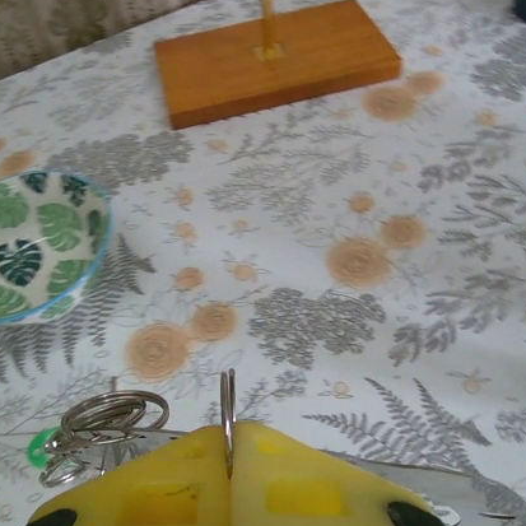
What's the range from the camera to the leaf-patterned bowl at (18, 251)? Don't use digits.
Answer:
three hundred sixty-five millimetres
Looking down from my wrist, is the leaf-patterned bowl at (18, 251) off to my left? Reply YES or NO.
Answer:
YES
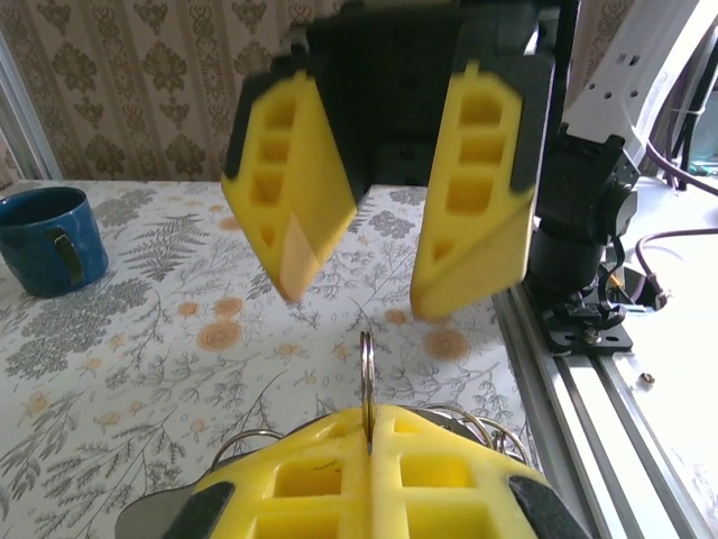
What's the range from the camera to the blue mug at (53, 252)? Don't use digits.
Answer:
four hundred ten millimetres
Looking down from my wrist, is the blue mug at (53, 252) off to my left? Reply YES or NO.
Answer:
YES
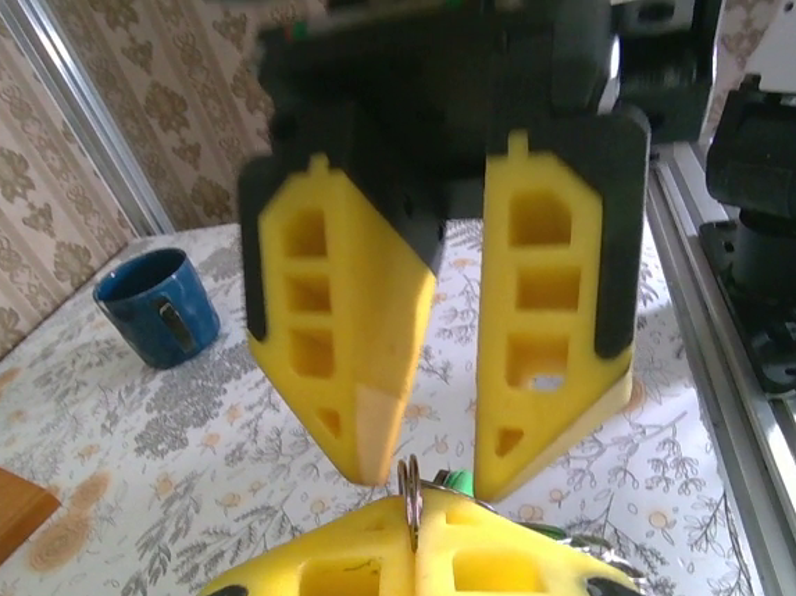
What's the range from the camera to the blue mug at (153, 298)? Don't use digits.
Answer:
four hundred sixty-five millimetres
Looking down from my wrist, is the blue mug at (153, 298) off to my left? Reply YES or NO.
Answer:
YES
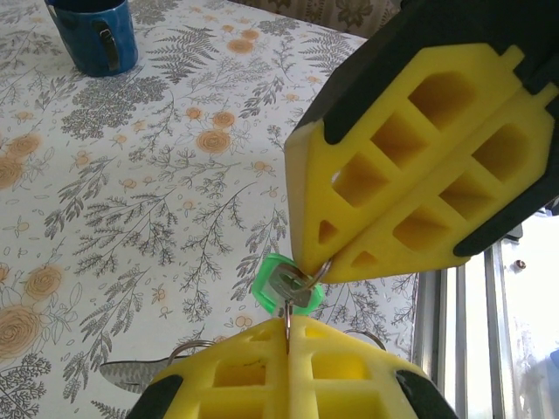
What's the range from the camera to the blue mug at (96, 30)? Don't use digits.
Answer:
three hundred eighty-nine millimetres
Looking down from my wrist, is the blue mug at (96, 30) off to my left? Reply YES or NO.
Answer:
YES
